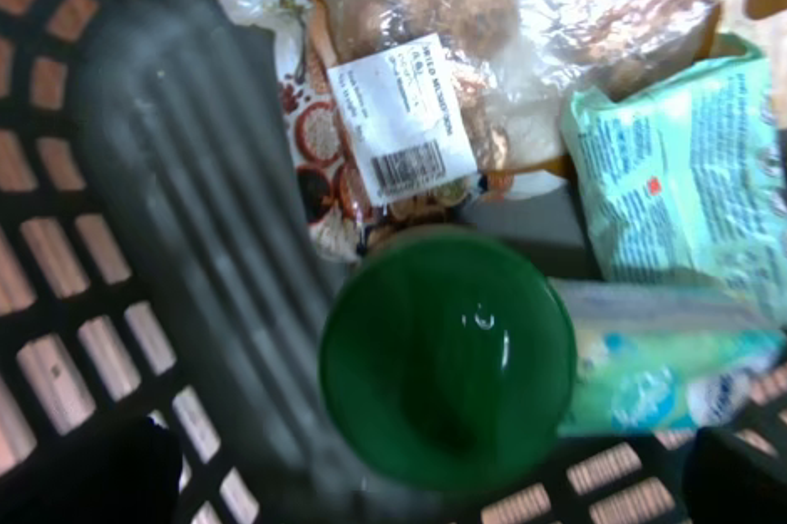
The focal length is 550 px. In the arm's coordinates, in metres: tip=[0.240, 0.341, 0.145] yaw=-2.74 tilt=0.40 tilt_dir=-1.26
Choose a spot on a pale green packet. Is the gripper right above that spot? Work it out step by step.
Pale green packet: at (694, 225)
Where the gripper would land: (415, 384)
Offset right in the picture ≈ 0.103 m
Offset up in the picture ≈ 0.041 m
Picture right, in the arm's axes = (cos(yaw), sin(yaw)) = (cos(-2.74), sin(-2.74)) = (-0.920, -0.391)
Picture up, in the arm's axes = (-sin(yaw), cos(yaw)) = (0.391, -0.920)
Move = offset right * picture right + offset up * picture up = 0.103 * (-0.920, -0.391) + 0.041 * (0.391, -0.920) = (-0.079, -0.078) m
Target = tip + move = (0.240, 0.341) + (-0.079, -0.078) = (0.161, 0.263) m
Length of the move = sqrt((-0.079)^2 + (-0.078)^2) = 0.111 m
Lined up (within 0.02 m)? 0.111 >= 0.02, so no
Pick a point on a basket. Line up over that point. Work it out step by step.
Basket: at (113, 287)
Where the gripper would land: (415, 384)
Offset right in the picture ≈ -0.103 m
Offset up in the picture ≈ 0.018 m
Picture right, in the arm's axes = (cos(yaw), sin(yaw)) = (cos(-2.74), sin(-2.74)) = (-0.920, -0.391)
Picture up, in the arm's axes = (-sin(yaw), cos(yaw)) = (0.391, -0.920)
Move = offset right * picture right + offset up * picture up = -0.103 * (-0.920, -0.391) + 0.018 * (0.391, -0.920) = (0.102, 0.024) m
Target = tip + move = (0.240, 0.341) + (0.102, 0.024) = (0.342, 0.365) m
Length of the move = sqrt(0.102^2 + 0.024^2) = 0.105 m
Lined up before moving (within 0.02 m)? 0.105 >= 0.02, so no
